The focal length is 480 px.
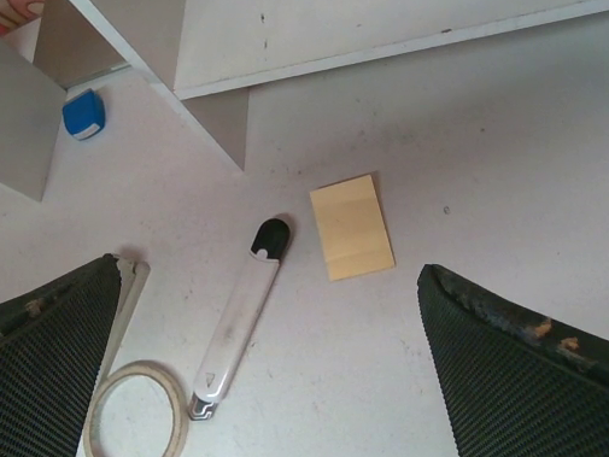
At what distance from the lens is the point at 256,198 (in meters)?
0.422

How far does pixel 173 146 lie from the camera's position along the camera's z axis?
0.474m

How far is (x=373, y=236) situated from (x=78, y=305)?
279 mm

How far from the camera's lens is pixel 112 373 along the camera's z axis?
40.1cm

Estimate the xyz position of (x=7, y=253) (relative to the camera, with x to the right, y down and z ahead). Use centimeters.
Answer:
(-32.0, 2.7, 49.3)

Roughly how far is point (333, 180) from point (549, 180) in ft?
0.526

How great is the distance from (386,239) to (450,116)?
0.116 meters

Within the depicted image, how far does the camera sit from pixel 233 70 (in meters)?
0.316

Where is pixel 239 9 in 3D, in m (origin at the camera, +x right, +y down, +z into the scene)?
(-0.047, -0.157, 0.334)

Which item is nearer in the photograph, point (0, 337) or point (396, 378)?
point (0, 337)

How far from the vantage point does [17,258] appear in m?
0.487

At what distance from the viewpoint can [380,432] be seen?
1.077 ft

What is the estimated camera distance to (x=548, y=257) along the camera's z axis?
33.5 cm

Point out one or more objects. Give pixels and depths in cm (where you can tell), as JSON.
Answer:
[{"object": "tape ring", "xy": [136, 422]}, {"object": "black-and-white marker", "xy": [233, 320], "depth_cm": 37.3}]

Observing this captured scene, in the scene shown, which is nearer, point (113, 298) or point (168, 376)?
point (113, 298)

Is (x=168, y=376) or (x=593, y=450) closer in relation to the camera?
(x=593, y=450)

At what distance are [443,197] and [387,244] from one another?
0.184ft

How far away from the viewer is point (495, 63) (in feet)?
1.304
